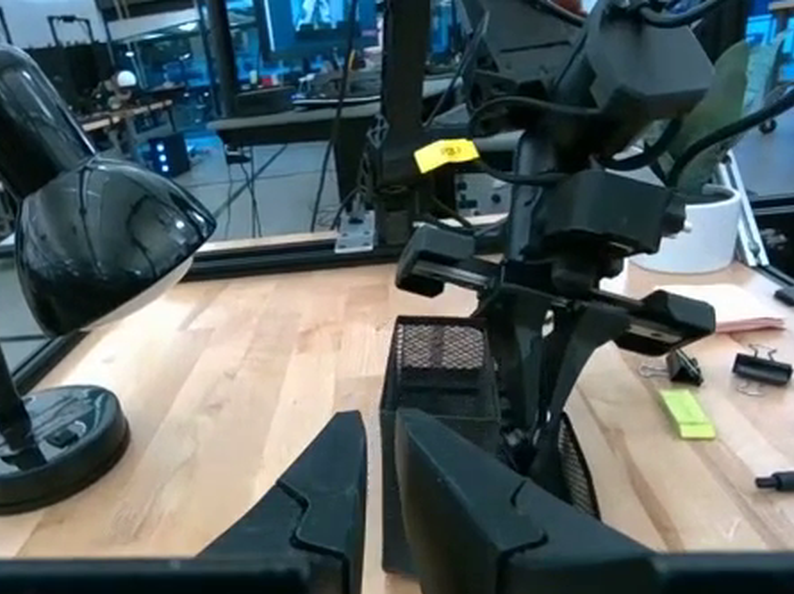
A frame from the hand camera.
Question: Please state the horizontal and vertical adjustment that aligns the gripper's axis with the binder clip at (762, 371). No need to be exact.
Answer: 0.31 m to the right; 0.12 m down

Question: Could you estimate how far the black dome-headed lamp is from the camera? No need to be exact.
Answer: 0.34 m

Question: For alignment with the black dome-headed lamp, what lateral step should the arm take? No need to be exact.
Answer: 0.13 m to the left

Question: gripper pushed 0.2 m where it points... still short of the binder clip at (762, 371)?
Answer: Yep

